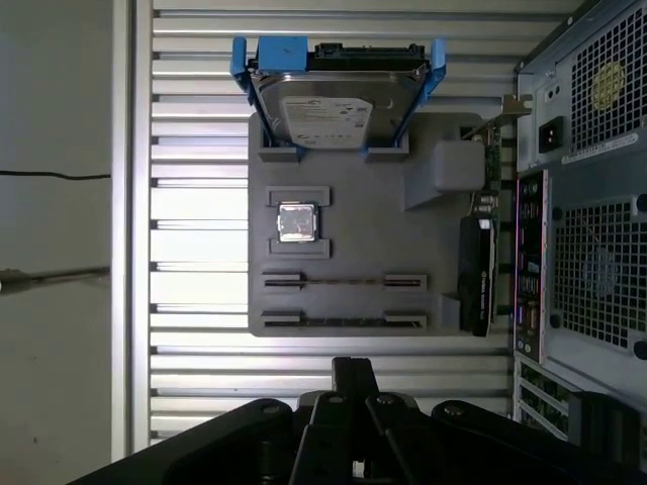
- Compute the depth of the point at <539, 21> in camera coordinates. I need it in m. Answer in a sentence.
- In camera coordinates, the point at <539, 21> has a depth of 0.373 meters.
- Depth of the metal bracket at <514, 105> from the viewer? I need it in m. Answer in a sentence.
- Seen from the camera, the metal bracket at <514, 105> lies at a depth of 0.248 meters.
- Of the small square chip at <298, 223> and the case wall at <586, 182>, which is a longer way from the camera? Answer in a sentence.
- When the small square chip at <298, 223> and the case wall at <586, 182> are compared by camera distance, the farther is the small square chip.
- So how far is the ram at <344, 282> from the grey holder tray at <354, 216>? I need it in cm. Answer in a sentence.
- From the ram at <344, 282> to the grey holder tray at <354, 216> it is 6.1 centimeters.
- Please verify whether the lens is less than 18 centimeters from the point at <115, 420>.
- no
